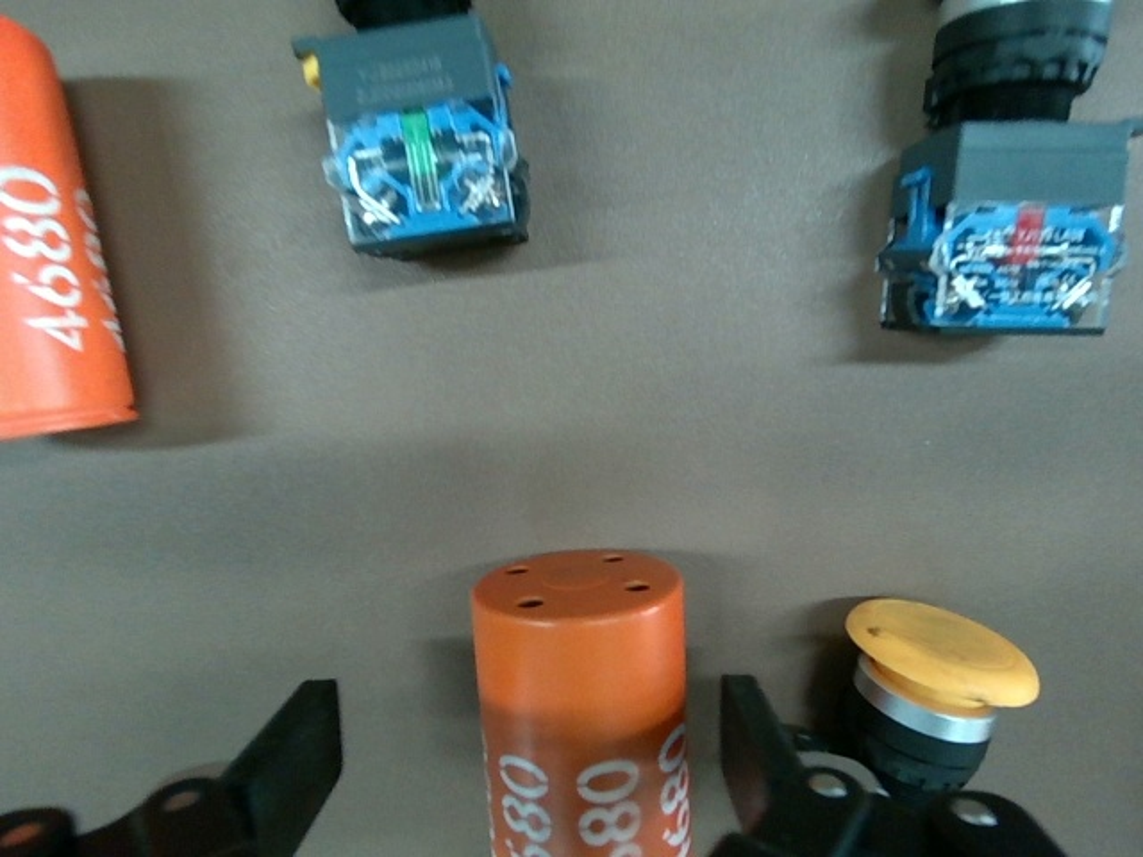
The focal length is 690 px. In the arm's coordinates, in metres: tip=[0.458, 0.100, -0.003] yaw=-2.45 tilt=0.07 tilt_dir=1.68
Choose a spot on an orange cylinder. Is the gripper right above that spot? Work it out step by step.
Orange cylinder: at (581, 704)
Going straight down, the gripper lands at: (533, 697)
Offset right in the image ≈ 0.013 m
Offset up in the image ≈ 0.017 m
Image right, in the arm's axes = (cos(yaw), sin(yaw)) = (cos(-2.45), sin(-2.45)) = (-0.770, -0.638)
Image up, in the arm's axes = (-sin(yaw), cos(yaw)) = (0.638, -0.770)
Move = offset right * image right + offset up * image up = 0.013 * (-0.770, -0.638) + 0.017 * (0.638, -0.770) = (0.001, -0.021) m
Goal = tip + move = (0.458, 0.100) + (0.001, -0.021) = (0.459, 0.079) m
Length of the move = sqrt(0.001^2 + (-0.021)^2) = 0.021 m
Lined up (within 0.02 m)? 0.021 >= 0.02, so no
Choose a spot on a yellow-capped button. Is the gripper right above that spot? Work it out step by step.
Yellow-capped button: at (938, 690)
Going straight down, the gripper lands at: (533, 697)
Offset right in the image ≈ 0.085 m
Offset up in the image ≈ 0.013 m
Image right, in the arm's axes = (cos(yaw), sin(yaw)) = (cos(-2.45), sin(-2.45)) = (-0.770, -0.638)
Image up, in the arm's axes = (-sin(yaw), cos(yaw)) = (0.638, -0.770)
Move = offset right * image right + offset up * image up = 0.085 * (-0.770, -0.638) + 0.013 * (0.638, -0.770) = (-0.057, -0.064) m
Goal = tip + move = (0.458, 0.100) + (-0.057, -0.064) = (0.401, 0.036) m
Length of the move = sqrt((-0.057)^2 + (-0.064)^2) = 0.086 m
Lined up (within 0.02 m)? 0.086 >= 0.02, so no
